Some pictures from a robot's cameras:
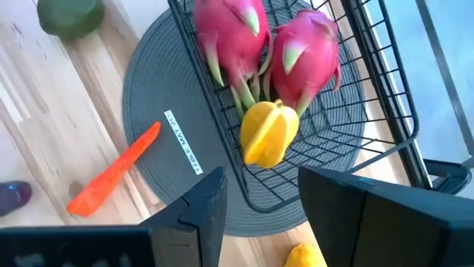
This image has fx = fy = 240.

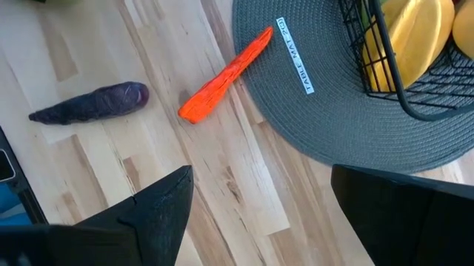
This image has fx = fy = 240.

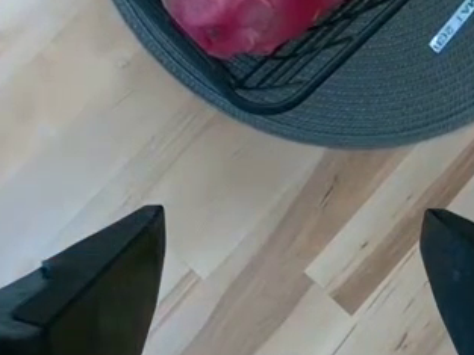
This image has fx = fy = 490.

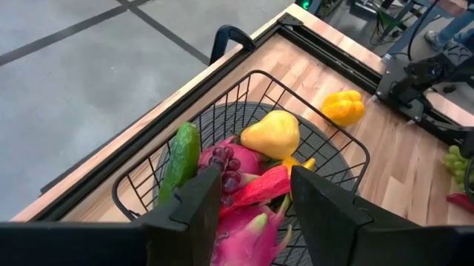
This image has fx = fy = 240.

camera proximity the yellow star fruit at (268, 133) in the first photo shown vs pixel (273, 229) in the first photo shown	yellow star fruit at (268, 133) in the first photo shown
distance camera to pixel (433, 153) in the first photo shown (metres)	1.69
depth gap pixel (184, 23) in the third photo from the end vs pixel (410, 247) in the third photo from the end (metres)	0.23
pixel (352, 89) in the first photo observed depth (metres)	0.40
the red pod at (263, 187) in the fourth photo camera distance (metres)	0.30
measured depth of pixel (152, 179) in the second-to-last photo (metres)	0.32
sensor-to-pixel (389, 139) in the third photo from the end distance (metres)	0.30
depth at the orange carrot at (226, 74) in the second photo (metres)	0.28
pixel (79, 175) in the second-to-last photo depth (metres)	0.32
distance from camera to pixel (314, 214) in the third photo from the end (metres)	0.32
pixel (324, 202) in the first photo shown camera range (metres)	0.08
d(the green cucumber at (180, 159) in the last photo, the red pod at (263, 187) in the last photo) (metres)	0.11
